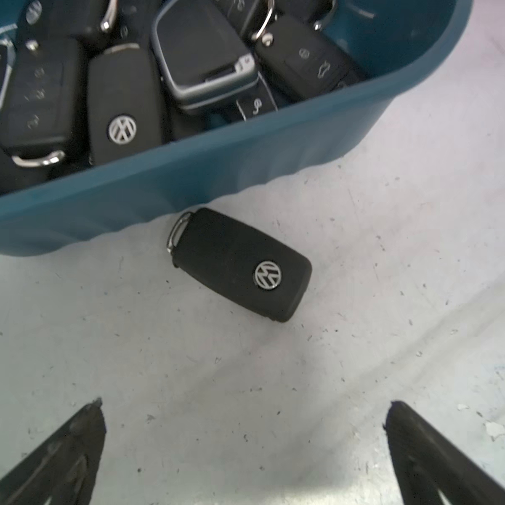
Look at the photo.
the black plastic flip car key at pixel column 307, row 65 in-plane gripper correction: Right 4 centimetres, up 10 centimetres.
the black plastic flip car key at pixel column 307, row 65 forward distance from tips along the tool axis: 10 centimetres.
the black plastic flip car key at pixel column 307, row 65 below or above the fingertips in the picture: Above.
